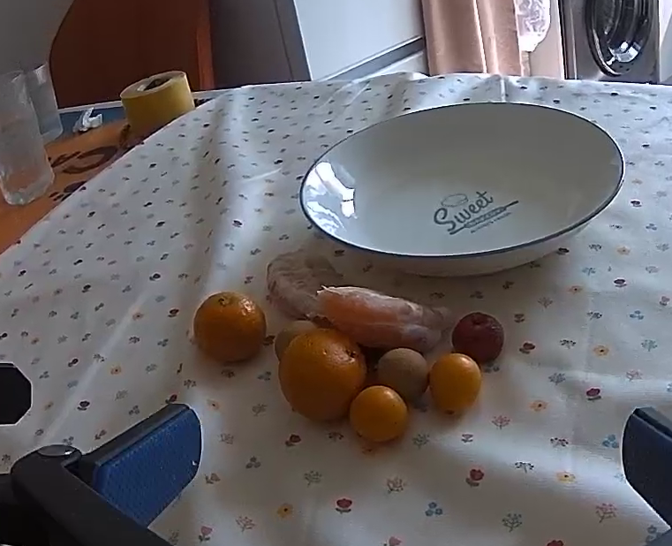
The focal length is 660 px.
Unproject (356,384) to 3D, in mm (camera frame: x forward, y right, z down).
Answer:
(294, 9, 50)

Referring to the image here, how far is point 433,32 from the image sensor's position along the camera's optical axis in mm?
1343

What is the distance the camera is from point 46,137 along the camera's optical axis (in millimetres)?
798

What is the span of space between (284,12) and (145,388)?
95.6cm

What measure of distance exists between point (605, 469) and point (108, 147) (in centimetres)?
64.0

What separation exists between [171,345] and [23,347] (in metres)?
0.121

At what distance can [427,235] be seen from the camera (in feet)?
1.352

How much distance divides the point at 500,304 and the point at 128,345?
0.729 ft

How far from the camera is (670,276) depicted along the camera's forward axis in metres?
0.333

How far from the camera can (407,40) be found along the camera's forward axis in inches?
52.46

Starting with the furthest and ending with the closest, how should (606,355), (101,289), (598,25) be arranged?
1. (598,25)
2. (101,289)
3. (606,355)

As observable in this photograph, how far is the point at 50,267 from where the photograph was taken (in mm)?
492

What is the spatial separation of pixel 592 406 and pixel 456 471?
0.069 meters

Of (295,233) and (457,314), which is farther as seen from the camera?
(295,233)

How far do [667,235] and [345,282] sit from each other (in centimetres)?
19.9

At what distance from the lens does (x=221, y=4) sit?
1.265 meters

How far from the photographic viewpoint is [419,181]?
0.466 meters

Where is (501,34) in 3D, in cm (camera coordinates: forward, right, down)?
(139.6, 36.7, -54.1)

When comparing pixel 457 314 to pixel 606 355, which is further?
pixel 457 314

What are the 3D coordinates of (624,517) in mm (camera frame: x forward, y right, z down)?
(221, 107, 94)

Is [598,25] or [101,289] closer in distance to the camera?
[101,289]

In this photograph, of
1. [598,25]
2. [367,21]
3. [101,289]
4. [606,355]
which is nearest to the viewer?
[606,355]

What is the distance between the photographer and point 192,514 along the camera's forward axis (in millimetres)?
271
